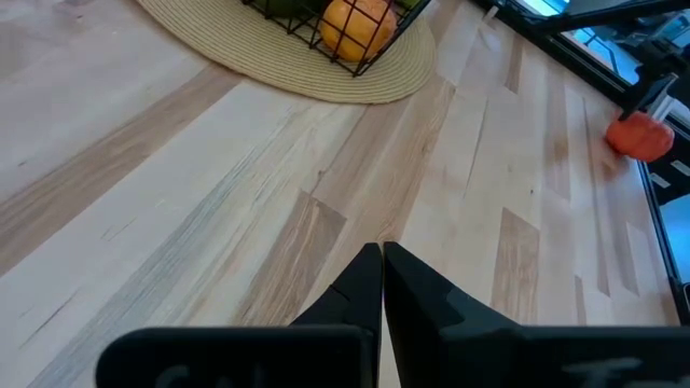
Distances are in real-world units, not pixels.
Query: I'm wondering how far the spot at (x=585, y=244) is from the spot at (x=36, y=57).
Result: around 50.0 centimeters
Query: Please tell me the depth of the spot at (x=450, y=306) as seen from the camera.
Result: around 6.5 centimeters
Query: Which of the spot at (x=585, y=244) or the spot at (x=60, y=301) is the shorter distance from the camera?
Result: the spot at (x=60, y=301)
Query: How much distance separates the camera from the spot at (x=526, y=46)?
Result: around 60.6 centimeters
